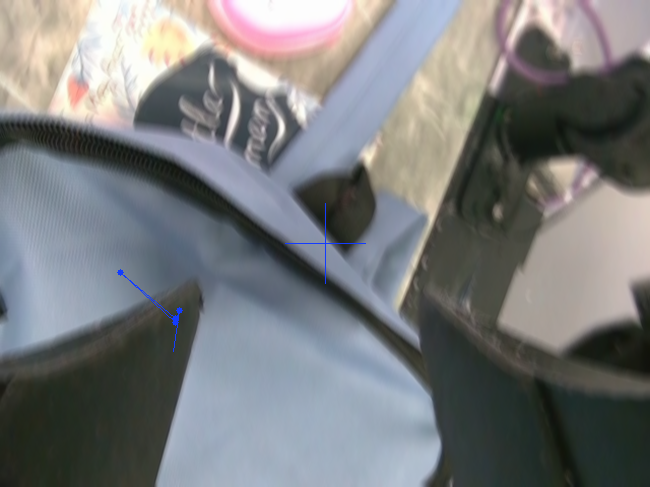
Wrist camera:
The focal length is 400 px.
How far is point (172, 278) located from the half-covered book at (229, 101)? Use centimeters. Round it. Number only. 13
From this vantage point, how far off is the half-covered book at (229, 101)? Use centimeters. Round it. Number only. 25
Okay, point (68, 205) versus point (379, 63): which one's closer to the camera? point (68, 205)
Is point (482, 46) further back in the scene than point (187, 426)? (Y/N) Y.
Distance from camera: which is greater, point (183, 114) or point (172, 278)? point (183, 114)
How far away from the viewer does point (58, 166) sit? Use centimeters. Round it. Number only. 16
